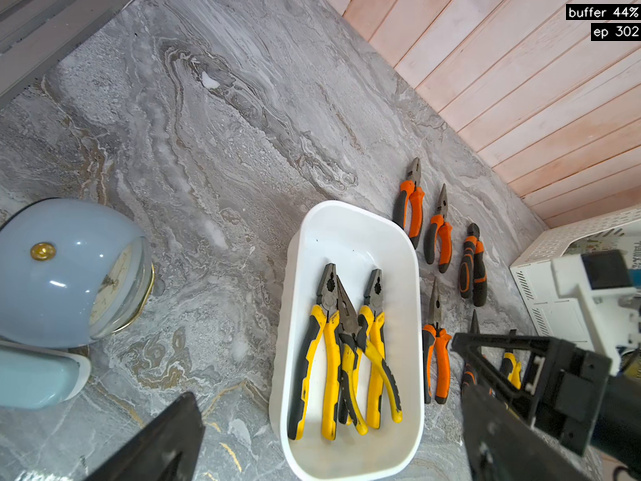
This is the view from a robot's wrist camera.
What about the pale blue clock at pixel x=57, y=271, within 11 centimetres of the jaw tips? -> No
